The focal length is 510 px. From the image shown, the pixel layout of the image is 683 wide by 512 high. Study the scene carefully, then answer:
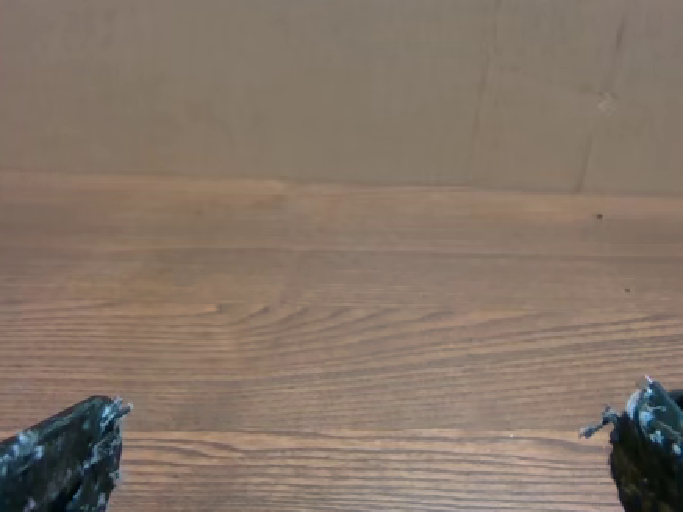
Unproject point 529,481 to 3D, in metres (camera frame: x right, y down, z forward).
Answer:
(0.103, 0.124, 0.274)

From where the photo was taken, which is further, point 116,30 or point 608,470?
point 116,30

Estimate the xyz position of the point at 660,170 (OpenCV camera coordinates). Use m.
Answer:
(0.403, -0.108, 0.613)

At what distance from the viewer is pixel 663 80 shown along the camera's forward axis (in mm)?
561

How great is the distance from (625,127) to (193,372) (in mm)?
556

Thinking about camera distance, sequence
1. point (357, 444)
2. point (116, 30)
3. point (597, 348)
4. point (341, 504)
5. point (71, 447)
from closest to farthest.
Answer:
point (71, 447), point (341, 504), point (357, 444), point (597, 348), point (116, 30)

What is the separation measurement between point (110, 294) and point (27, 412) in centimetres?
12.0

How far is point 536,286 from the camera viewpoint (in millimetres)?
440

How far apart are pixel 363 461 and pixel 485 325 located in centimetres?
15.7

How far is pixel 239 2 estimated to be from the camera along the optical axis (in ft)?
1.729

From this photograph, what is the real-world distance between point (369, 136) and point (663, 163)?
0.372m

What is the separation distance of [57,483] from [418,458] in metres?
0.238

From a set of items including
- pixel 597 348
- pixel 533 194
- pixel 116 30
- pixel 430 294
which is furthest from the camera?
pixel 533 194

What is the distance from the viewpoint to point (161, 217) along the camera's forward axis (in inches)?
20.75

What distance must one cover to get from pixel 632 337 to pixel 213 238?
37.4 cm

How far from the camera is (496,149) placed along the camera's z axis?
1.971 ft

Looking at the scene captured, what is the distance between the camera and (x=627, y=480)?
0.289 feet

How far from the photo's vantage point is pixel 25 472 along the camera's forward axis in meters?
0.073

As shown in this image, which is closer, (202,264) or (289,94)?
(202,264)

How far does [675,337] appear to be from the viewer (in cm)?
38.2

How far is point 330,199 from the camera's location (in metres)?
0.578

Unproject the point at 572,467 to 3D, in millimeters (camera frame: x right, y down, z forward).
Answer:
(132, 121, 282)

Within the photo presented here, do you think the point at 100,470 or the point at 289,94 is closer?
the point at 100,470
